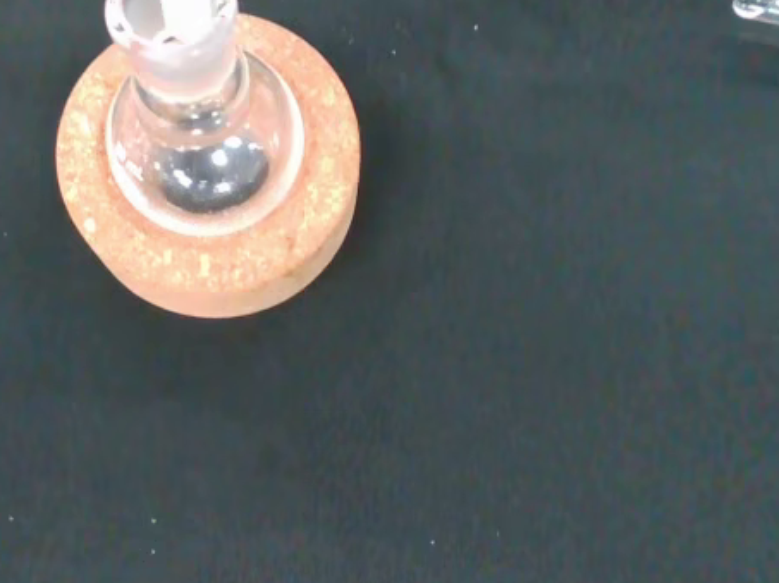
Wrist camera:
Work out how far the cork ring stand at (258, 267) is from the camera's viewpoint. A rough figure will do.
Roughly 26 cm.

